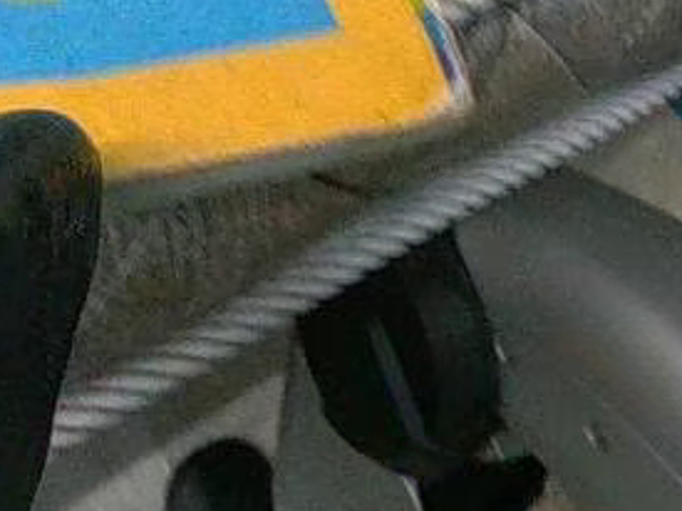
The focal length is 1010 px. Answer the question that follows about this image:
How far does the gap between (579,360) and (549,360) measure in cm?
1.1

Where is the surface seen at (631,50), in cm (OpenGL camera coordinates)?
(8.3, 5.9, -28.3)

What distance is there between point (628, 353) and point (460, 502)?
10.8 cm

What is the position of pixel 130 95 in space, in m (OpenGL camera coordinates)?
(-0.027, 0.021, -0.129)

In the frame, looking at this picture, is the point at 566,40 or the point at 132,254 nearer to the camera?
the point at 132,254

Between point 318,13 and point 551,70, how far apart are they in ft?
0.425

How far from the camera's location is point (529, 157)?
0.274m

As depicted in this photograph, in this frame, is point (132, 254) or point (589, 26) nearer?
point (132, 254)

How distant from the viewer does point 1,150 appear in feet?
0.291

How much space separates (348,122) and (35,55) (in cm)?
4.6

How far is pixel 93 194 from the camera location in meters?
0.104

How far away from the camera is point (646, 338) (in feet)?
0.801

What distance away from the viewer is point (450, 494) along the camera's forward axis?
0.332 m

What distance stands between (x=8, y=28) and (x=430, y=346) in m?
0.178

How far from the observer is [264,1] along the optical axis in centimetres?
14.5

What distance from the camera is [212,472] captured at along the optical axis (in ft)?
2.175

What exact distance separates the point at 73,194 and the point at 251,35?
0.053m

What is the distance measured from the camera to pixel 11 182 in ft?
0.273

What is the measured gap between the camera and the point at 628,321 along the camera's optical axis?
248 mm

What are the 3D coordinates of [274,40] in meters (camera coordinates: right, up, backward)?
(-0.010, 0.031, -0.144)
